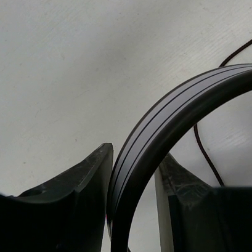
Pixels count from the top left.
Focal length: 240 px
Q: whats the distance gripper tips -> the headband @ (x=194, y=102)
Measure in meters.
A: 0.069
